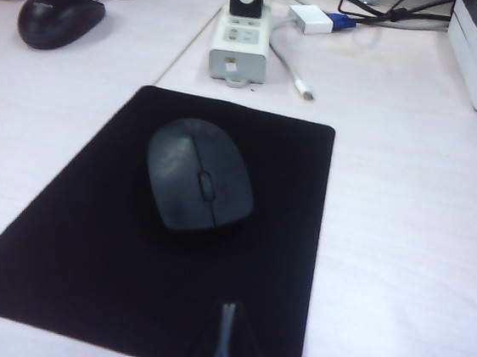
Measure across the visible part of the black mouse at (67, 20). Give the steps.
Real span ~ 8.3 cm
Edge pixels: (18, 20), (99, 20)
Span in pixels = 99 - 18 = 81 px
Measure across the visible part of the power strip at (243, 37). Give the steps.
Real span ~ 5.5 cm
Edge pixels: (213, 34), (268, 41)
Span in pixels = sqrt((268 - 213)**2 + (41 - 34)**2) = 55 px
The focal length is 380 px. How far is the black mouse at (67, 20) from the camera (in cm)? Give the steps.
Distance = focal length * real span / span in pixels = 380 * 8.3 / 81 = 38.9 cm
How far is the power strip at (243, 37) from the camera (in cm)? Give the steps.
Distance = focal length * real span / span in pixels = 380 * 5.5 / 55 = 38.0 cm
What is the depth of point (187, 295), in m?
0.206
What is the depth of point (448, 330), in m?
0.210
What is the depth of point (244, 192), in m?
0.239
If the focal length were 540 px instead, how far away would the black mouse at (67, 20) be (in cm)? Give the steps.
Distance = focal length * real span / span in pixels = 540 * 8.3 / 81 = 55.3 cm
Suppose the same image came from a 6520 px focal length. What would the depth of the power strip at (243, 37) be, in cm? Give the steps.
Distance = focal length * real span / span in pixels = 6520 * 5.5 / 55 = 652.0 cm
